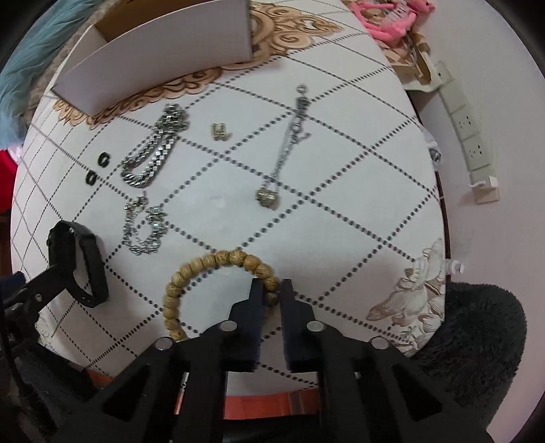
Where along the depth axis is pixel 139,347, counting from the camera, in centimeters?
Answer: 12.5 cm
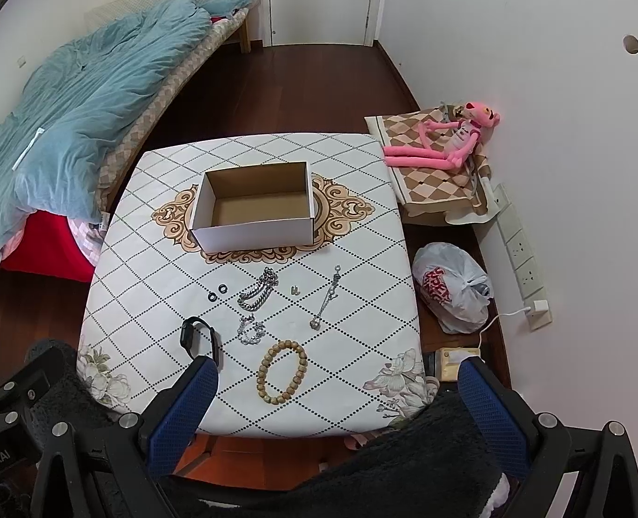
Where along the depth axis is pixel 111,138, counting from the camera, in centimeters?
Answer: 56.2 cm
